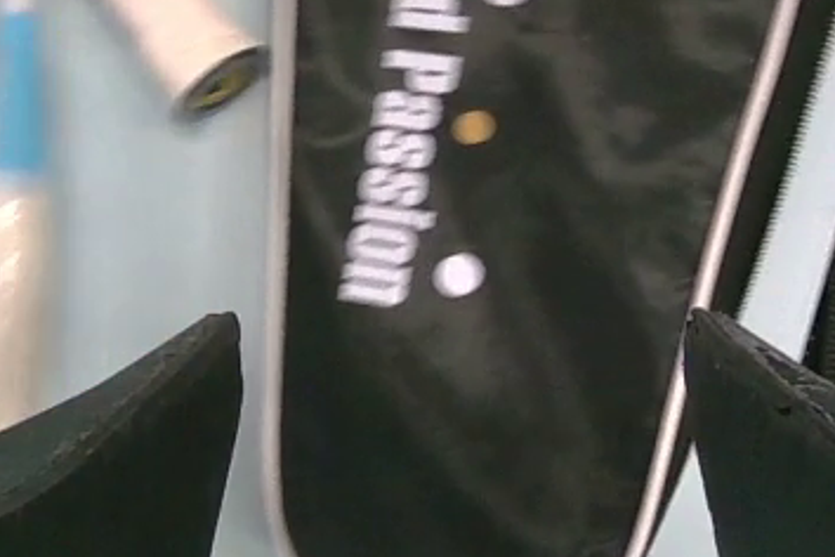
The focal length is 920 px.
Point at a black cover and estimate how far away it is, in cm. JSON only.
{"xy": [470, 437], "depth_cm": 23.4}
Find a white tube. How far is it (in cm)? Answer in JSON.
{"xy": [196, 53], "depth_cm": 24.6}
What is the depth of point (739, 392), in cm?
12.1
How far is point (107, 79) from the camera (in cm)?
27.7
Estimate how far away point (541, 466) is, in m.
0.230
